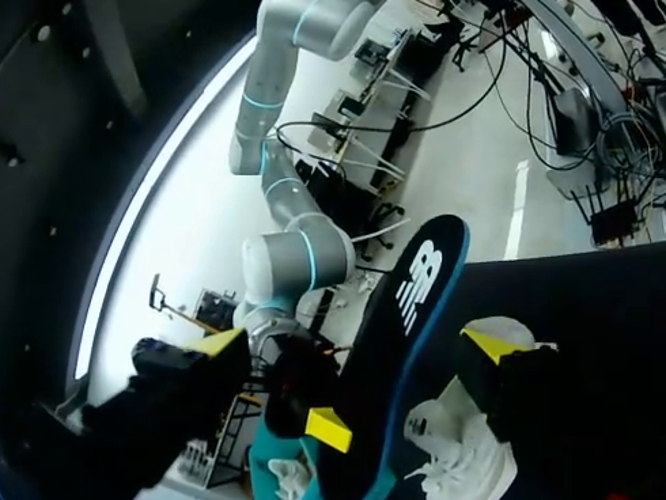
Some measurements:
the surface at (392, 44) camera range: 3.74 m
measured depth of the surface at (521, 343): 0.25 m
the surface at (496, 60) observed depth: 2.10 m
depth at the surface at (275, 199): 0.56 m
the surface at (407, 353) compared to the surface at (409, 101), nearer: the surface at (407, 353)
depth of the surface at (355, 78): 3.90 m
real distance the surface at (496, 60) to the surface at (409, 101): 2.03 m
